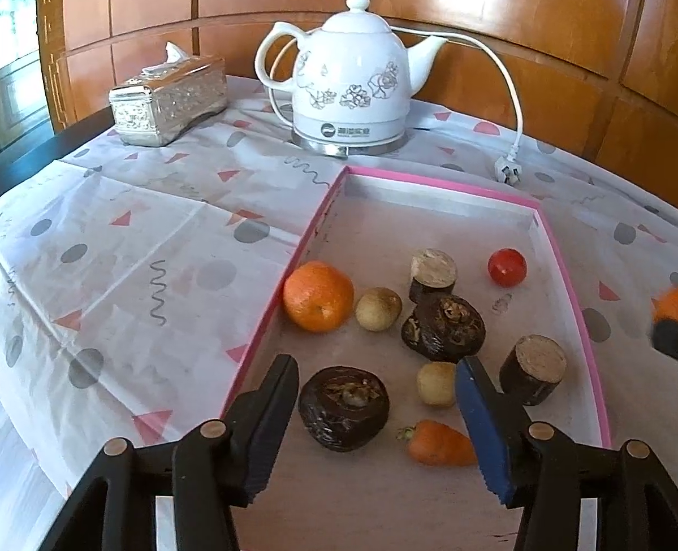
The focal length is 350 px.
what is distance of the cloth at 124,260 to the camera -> Approximately 10.1 inches.
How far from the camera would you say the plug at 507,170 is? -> 14.1 inches, roughly.
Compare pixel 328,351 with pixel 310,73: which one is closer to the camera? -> Closer: pixel 328,351
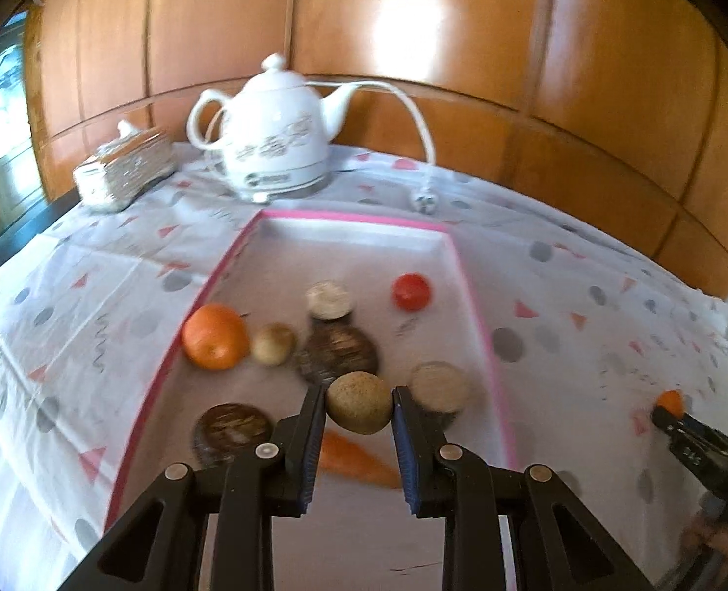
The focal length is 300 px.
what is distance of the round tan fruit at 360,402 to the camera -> Approximately 4.1 inches.
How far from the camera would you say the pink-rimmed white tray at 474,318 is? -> 7.7 inches, roughly.
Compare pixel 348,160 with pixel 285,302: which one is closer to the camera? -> Closer: pixel 285,302
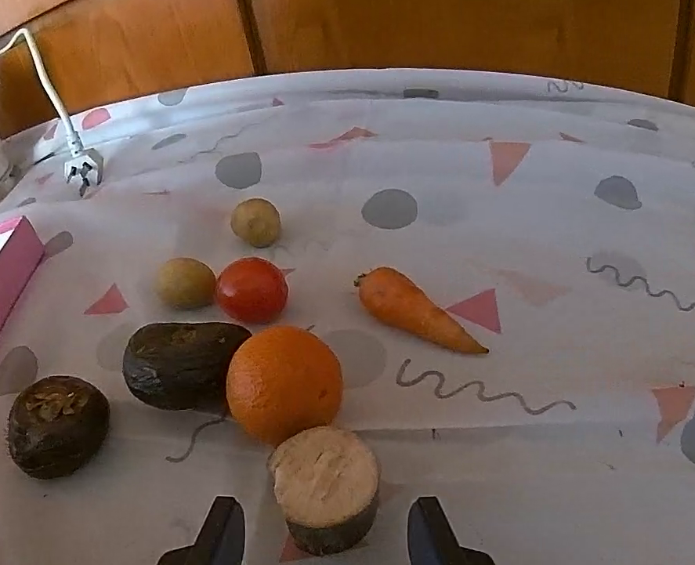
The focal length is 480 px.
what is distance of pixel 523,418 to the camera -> Approximately 6.2 inches.
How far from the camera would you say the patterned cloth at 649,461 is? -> 5.3 inches, roughly.
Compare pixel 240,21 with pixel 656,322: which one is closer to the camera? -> Closer: pixel 656,322
